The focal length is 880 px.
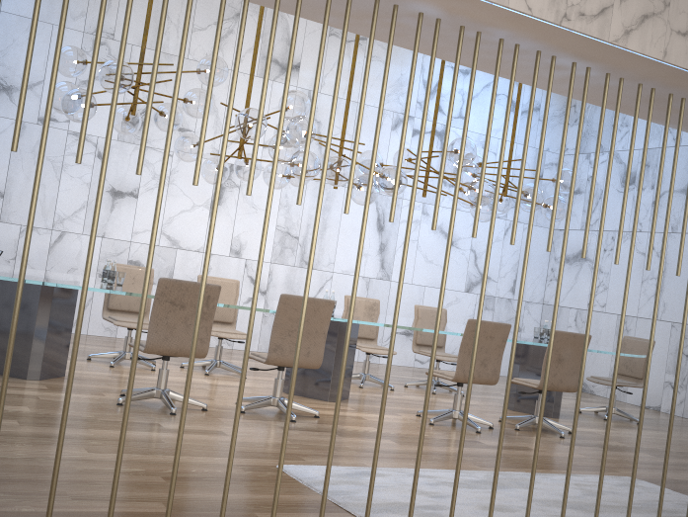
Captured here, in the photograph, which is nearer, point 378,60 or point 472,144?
point 472,144

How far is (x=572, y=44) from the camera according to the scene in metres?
4.40

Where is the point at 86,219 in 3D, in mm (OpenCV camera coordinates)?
(-3250, -486, 10947)

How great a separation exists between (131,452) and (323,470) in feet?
3.76

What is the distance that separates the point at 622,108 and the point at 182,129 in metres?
7.13

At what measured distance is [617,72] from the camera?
4.78 metres

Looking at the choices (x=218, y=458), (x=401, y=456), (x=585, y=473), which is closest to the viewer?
(x=218, y=458)

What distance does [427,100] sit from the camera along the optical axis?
4.10 metres

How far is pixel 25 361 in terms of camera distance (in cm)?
702

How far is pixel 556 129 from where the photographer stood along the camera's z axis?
14580 millimetres

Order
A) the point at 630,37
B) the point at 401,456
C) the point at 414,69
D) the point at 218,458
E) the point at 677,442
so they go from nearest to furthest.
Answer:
the point at 414,69
the point at 630,37
the point at 218,458
the point at 401,456
the point at 677,442

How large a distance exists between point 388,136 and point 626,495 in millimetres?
7937

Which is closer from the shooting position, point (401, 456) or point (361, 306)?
point (401, 456)

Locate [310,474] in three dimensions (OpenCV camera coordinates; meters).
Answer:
(-0.20, 1.27, 5.15)

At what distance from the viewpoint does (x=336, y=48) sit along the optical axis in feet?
41.1

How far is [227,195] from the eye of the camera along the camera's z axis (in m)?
11.8

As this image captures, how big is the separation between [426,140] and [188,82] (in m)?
3.85

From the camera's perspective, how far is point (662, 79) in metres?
4.79

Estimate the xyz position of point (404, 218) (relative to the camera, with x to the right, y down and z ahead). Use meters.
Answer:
(0.91, -0.60, 13.23)

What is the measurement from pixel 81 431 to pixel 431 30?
3209 millimetres

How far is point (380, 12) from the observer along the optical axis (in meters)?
4.30

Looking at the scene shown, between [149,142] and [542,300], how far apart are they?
7043mm

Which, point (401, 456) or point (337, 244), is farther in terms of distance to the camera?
point (337, 244)
